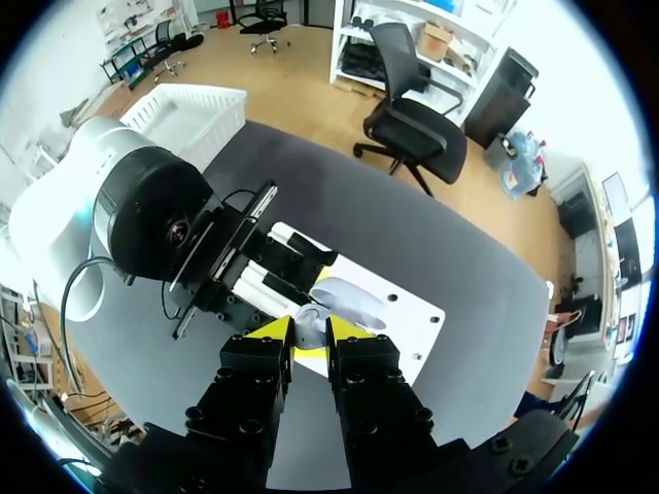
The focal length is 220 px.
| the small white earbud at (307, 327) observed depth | 10.6cm |
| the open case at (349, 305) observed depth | 10.7cm |
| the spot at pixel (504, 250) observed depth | 33.0cm |
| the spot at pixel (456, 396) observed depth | 24.1cm |
